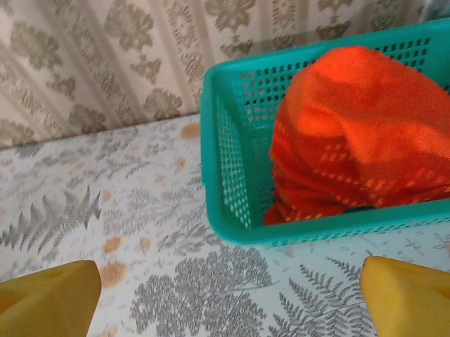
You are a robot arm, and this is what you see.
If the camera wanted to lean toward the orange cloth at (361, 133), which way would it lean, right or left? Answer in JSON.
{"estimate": "right"}
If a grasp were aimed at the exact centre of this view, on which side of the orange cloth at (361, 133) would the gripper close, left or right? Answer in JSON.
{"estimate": "left"}
